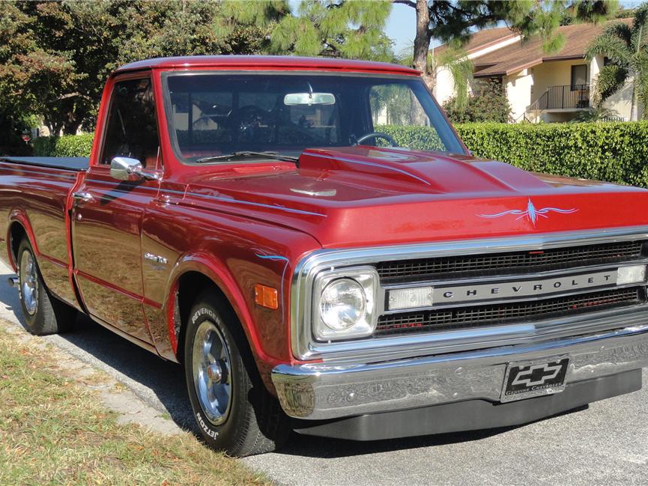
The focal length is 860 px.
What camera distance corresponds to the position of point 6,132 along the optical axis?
5094cm

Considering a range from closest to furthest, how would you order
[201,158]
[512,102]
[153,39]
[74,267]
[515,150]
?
[201,158] < [74,267] < [515,150] < [153,39] < [512,102]

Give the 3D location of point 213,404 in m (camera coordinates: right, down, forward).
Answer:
(-0.54, 0.80, 4.26)

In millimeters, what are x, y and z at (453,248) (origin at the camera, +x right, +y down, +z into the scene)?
(530, 21, 3509)

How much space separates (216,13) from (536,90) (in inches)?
795

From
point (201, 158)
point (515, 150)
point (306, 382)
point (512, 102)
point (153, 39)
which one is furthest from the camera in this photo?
point (512, 102)

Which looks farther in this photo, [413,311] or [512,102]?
[512,102]

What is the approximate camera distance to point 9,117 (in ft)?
155

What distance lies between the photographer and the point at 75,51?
3305 cm

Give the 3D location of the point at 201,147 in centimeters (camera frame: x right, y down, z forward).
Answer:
(-69, -54, 490)

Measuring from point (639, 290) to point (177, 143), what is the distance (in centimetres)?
257

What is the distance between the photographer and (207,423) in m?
4.26

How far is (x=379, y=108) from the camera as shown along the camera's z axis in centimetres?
559

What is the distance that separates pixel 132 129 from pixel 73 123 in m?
34.8

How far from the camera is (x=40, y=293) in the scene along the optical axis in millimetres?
6759

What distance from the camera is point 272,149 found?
199 inches

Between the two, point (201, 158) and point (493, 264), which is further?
point (201, 158)

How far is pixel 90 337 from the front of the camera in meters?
6.90

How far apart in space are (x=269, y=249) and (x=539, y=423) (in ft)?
6.46

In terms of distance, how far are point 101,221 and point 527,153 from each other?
48.3 ft

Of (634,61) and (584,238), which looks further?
(634,61)

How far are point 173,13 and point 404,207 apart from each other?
29.8m

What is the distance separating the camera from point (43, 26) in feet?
106
